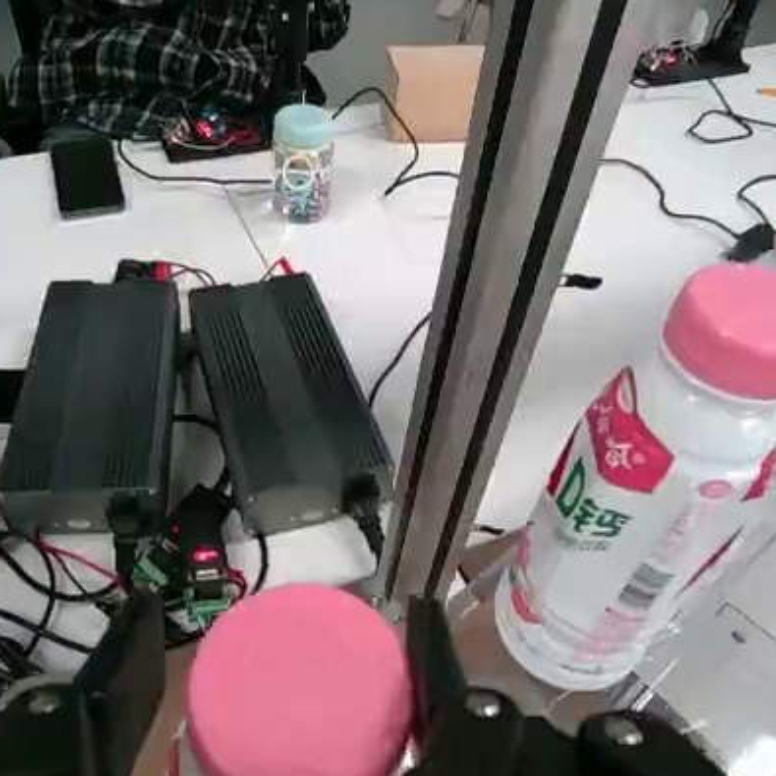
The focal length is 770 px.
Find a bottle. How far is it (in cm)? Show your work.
Pixel: (678, 439)
Endpoints: (581, 418), (716, 514)
Size in the image = sqrt((716 - 581)^2 + (514 - 418)^2) = 166 px
Physical size ≈ 5.0 cm
Depth = focal length * physical size / size in the image = 770 * 5.0 / 166 = 23.2 cm
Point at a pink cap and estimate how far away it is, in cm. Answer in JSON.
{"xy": [747, 331], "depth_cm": 19.9}
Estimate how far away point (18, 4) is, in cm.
144.5
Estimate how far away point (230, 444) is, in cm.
59.7
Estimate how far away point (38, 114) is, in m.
1.326
